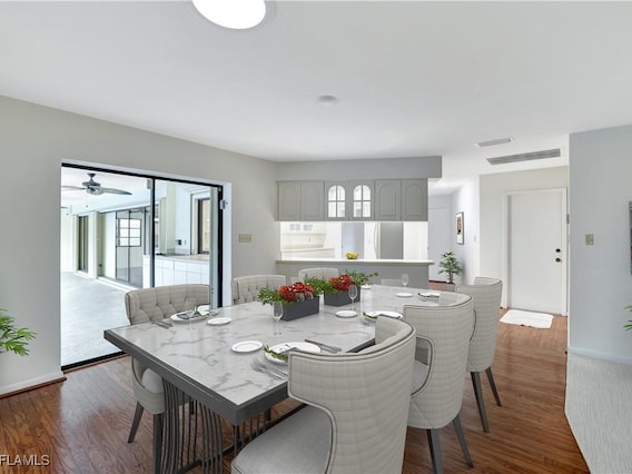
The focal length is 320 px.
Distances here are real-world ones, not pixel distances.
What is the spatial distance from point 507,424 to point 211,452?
1.93m

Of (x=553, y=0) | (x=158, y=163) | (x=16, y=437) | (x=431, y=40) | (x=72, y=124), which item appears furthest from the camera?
(x=158, y=163)

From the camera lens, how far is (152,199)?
390 cm

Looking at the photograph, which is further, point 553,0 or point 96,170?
point 96,170

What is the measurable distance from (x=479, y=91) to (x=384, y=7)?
4.13 ft

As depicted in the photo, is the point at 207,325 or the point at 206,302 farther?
the point at 206,302

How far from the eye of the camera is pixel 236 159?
14.6 feet

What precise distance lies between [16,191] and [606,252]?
5.55 metres

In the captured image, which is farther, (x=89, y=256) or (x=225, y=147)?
(x=89, y=256)

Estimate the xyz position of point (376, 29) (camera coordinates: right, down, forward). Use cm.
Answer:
(33, -112, 170)

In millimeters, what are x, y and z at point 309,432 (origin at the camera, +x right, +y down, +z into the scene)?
(-22, 801, 1307)

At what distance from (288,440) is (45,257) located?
2.83 meters

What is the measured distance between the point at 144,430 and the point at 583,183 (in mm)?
4580

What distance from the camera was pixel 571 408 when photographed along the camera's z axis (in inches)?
90.9

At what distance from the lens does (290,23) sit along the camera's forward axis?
5.48 ft

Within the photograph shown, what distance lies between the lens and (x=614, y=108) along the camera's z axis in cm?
267

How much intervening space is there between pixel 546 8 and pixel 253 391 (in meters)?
2.15

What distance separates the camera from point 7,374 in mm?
2692

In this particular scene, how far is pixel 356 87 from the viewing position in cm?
238

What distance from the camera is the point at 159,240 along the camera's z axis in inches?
159

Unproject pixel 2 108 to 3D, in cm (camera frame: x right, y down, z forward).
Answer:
(-249, -102, 265)

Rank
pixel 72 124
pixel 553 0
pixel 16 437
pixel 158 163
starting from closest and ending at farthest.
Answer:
pixel 553 0, pixel 16 437, pixel 72 124, pixel 158 163

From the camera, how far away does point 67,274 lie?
6203 millimetres
